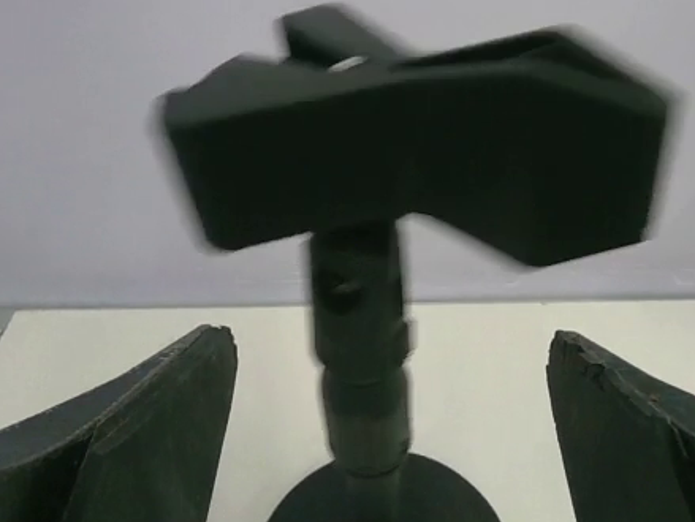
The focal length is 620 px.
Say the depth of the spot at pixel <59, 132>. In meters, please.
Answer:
0.331 m
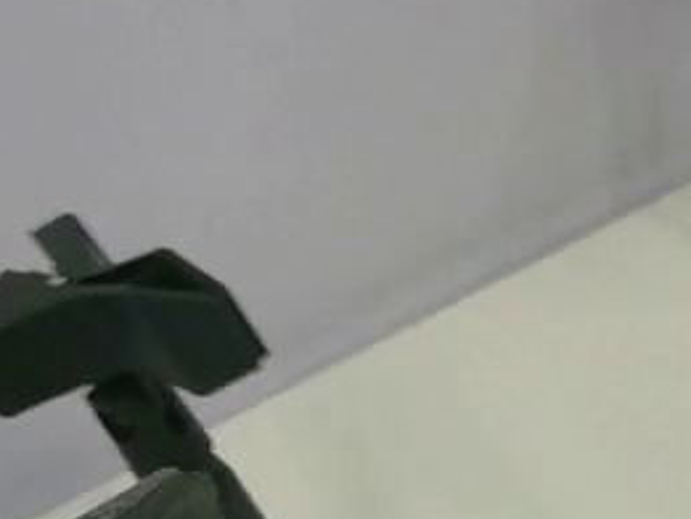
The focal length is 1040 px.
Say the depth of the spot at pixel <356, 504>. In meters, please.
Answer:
0.474 m
